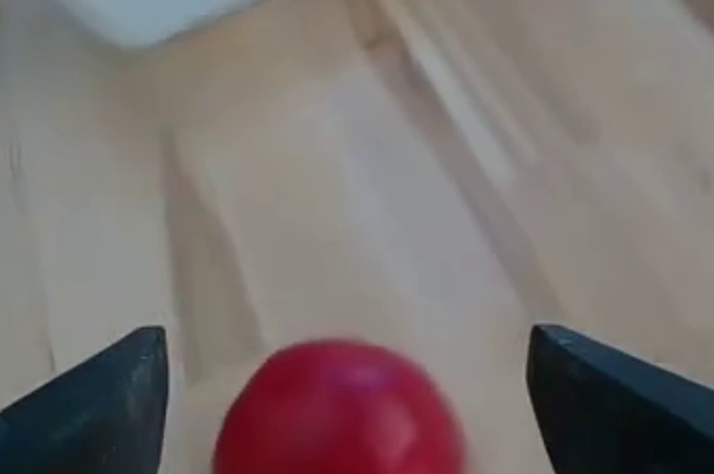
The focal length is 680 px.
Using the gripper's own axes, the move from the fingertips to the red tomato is 0 millimetres to the left, 44 millimetres down and 34 millimetres forward.
